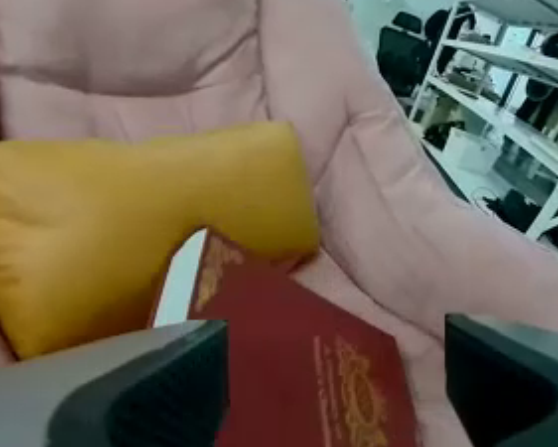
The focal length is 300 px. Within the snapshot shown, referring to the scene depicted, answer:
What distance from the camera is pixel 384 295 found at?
1.213 feet

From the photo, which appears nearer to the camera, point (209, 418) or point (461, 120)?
point (209, 418)

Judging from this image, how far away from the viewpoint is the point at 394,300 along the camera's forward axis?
0.36m

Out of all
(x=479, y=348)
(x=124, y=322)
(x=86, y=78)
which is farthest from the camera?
(x=86, y=78)

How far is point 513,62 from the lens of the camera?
4.361ft

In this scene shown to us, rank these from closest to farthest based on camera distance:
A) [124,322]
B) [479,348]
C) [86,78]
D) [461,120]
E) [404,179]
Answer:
[479,348] < [124,322] < [86,78] < [404,179] < [461,120]

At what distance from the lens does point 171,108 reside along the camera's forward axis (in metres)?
0.35

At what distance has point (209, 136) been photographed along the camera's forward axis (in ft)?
0.97

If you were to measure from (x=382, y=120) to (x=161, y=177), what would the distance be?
0.999 ft

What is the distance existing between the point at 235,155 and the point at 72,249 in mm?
170

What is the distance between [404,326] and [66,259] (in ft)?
1.19

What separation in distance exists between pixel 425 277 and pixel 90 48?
45.3cm

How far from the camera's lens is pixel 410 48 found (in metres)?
2.61

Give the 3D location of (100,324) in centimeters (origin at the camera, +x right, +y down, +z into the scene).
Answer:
(-13.2, 7.6, 21.1)

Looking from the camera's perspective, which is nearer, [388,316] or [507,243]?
[507,243]

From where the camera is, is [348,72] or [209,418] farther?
[348,72]

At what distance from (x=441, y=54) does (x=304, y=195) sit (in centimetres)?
269.7

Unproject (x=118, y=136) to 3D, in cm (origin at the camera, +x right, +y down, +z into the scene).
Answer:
(-17.9, -9.0, 31.0)

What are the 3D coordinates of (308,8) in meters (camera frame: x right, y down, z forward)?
(0.034, -0.327, 0.386)

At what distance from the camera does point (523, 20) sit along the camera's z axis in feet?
5.02

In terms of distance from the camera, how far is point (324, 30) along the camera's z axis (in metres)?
0.39

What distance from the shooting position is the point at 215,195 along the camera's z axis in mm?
277

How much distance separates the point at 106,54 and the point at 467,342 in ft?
1.25
